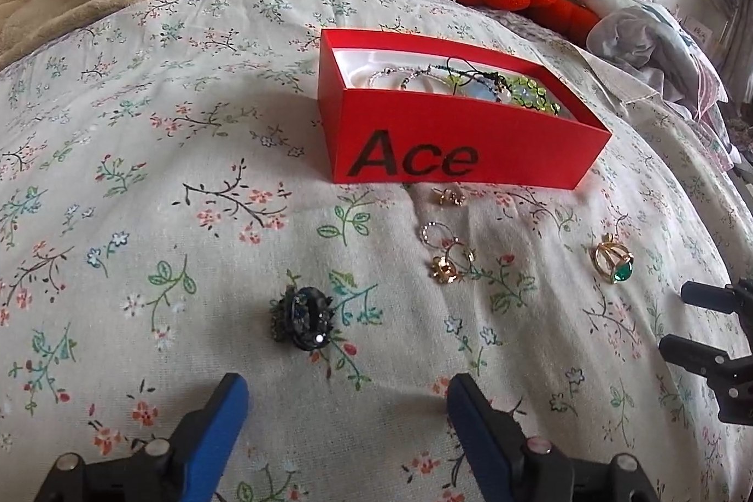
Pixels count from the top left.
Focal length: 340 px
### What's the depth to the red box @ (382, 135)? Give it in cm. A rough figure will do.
14 centimeters

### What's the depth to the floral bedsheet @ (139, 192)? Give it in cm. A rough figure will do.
14 centimeters

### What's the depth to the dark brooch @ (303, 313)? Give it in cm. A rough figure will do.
12 centimeters

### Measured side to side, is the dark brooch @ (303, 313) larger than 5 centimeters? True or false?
false

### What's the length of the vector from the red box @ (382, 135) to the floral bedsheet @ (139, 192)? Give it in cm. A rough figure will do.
12 centimeters

